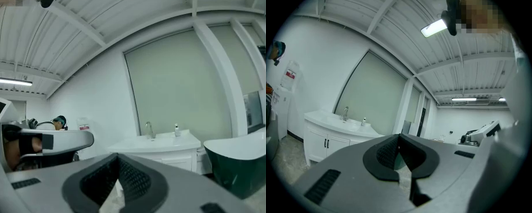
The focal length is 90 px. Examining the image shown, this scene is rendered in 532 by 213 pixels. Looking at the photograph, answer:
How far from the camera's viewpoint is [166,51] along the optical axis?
1.37 m

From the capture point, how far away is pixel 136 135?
4.290 feet

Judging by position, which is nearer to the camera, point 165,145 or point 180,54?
point 165,145

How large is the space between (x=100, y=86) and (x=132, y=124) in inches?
38.69

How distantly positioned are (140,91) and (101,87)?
0.75 metres

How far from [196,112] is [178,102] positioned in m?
0.30

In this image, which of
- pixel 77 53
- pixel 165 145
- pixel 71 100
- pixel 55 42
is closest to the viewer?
pixel 165 145

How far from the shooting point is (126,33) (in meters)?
1.35

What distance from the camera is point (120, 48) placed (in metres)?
1.55

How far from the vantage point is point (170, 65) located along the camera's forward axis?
133.2 centimetres

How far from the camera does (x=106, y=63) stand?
1.64 meters

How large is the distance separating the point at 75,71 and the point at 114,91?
135.8 centimetres

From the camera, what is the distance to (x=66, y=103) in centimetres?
213.5

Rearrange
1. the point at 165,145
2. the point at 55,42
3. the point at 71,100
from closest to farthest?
the point at 165,145 < the point at 55,42 < the point at 71,100

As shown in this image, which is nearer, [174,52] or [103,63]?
[174,52]

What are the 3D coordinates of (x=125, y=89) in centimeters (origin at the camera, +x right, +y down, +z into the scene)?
(-11.7, -28.4, 143.3)

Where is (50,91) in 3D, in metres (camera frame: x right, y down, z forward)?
(-3.132, -0.653, 2.506)

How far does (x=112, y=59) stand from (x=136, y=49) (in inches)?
20.24

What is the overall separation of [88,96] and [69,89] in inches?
37.50

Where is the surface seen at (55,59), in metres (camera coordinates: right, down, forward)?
(-1.795, -1.176, 1.493)

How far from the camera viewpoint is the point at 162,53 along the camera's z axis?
1391 mm

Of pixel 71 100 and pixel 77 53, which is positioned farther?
pixel 71 100

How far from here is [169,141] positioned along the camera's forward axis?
0.86 m
